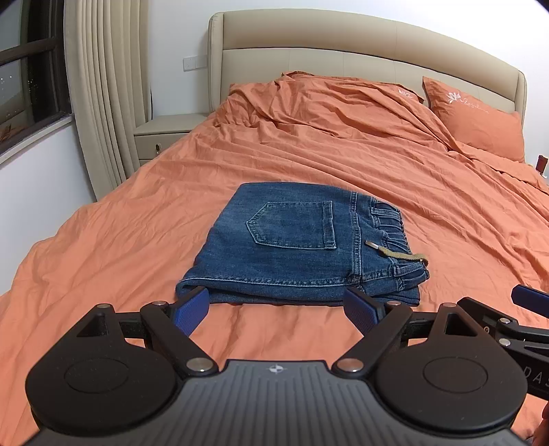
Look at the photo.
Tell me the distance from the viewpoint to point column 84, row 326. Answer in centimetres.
Approx. 7.1 centimeters.
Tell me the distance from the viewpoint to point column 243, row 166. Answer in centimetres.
Approx. 56.6 centimeters.
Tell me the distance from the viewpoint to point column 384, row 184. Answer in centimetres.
Approx. 55.0 centimeters.
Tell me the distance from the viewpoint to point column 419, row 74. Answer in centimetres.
Approx. 96.4 centimeters.
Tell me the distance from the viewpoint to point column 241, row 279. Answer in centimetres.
Approx. 31.4 centimeters.
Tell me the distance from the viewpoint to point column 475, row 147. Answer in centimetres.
Approx. 85.4 centimeters.
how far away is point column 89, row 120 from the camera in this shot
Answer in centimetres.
Approx. 84.9 centimeters.
